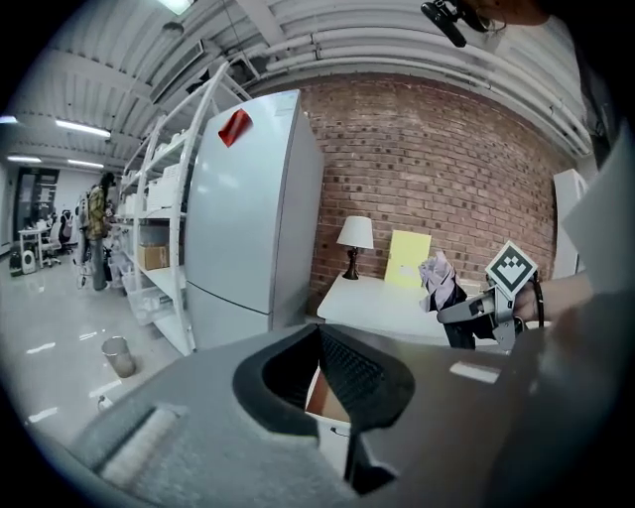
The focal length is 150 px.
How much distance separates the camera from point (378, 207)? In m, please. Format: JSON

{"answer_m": 0.921}

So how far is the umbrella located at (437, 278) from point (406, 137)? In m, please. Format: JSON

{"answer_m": 1.118}

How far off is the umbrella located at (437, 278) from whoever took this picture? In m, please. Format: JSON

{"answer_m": 0.247}

